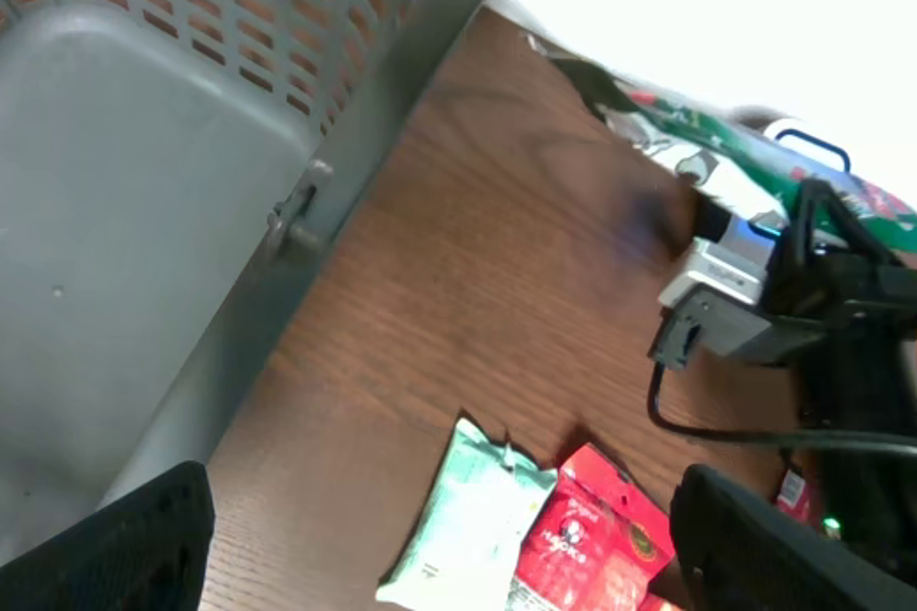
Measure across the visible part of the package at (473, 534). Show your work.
Real size ≈ 7.1 cm
Opposite edges: (423, 510), (517, 555)
Apparent size = √((517 − 423)² + (555 − 510)²) = 104 px
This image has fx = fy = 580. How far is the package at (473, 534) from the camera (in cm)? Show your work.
Distance = focal length × real size / apparent size = 580 × 7.1 / 104 = 39.6 cm
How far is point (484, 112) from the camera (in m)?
0.480
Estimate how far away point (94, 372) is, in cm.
35.8
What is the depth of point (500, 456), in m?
0.414
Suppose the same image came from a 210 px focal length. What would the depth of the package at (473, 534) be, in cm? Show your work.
Distance = focal length × real size / apparent size = 210 × 7.1 / 104 = 14.3 cm
